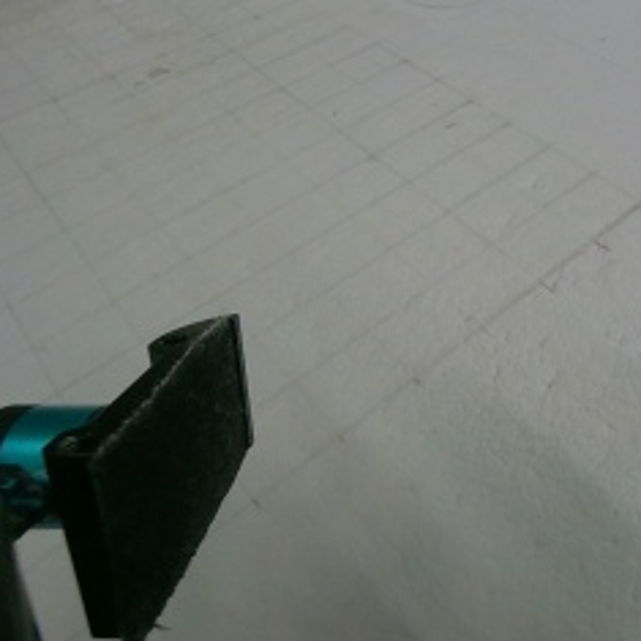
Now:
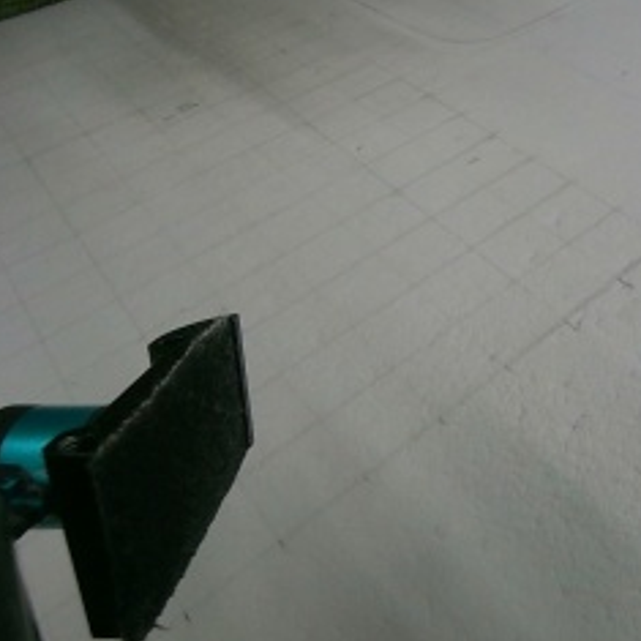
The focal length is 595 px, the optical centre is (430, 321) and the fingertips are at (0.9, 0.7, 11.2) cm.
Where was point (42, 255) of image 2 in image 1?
[9, 221]
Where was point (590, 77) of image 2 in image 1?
[569, 43]
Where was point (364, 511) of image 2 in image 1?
[338, 470]
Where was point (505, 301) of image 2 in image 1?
[482, 263]
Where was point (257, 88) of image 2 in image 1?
[231, 54]
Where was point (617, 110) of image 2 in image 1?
[596, 76]
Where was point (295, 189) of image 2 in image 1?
[270, 154]
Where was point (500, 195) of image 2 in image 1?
[477, 159]
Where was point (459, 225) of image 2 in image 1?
[436, 188]
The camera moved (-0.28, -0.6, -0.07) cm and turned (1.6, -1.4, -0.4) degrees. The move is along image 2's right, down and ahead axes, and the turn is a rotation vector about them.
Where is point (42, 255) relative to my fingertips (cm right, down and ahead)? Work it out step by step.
In image 1: (9, 221)
Lens distortion: small
Corrected for the turn = (9, 221) rotated by (-1.6, 1.4, 0.4) degrees = (33, 237)
Parallax in y = 237 - 255 = -18 px
Pixels from centre = 237 - 321 = -84 px
Depth = (focal length * move down - pixels from centre * move ahead) / parallax = (595 * (-0.6) - (-84) * (-0.07)) / (-18) = (-357 - 5.88) / (-18) = -362.88 / (-18) = 20.2 cm
Right of the camera = (x - centre x) * depth / focal length = (42 - 430) * 20.2 / 595 = -13.2 cm
Down from the camera = (y - centre y) * depth / focal length = (255 - 321) * 20.2 / 595 = -2.2 cm
From the fingertips = (right, down, depth) - fingertips = (-13.2, -2.2, 20.2) - (0.9, 0.7, 11.2) = (-14.1, -2.9, 9.0) cm
Is that point where the fingertips would close? no
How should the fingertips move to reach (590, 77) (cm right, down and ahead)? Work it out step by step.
In image 1: (569, 43)
Lens distortion: small
Corrected for the turn = (569, 43) rotated by (-1.6, 1.4, 0.4) degrees = (584, 62)
Parallax in y = 62 - 77 = -15 px
Pixels from centre = 62 - 321 = -259 px
Depth = (focal length * move down - pixels from centre * move ahead) / parallax = (595 * (-0.6) - (-259) * (-0.07)) / (-15) = (-357 - 18.13) / (-15) = -375.13 / (-15) = 25.0 cm
Right of the camera = (x - centre x) * depth / focal length = (590 - 430) * 25.0 / 595 = 6.7 cm
Down from the camera = (y - centre y) * depth / focal length = (77 - 321) * 25.0 / 595 = -10.3 cm
From the fingertips = (right, down, depth) - fingertips = (6.7, -10.3, 25.0) - (0.9, 0.7, 11.2) = (5.8, -11.0, 13.8) cm
Is that point where the fingertips would close? no
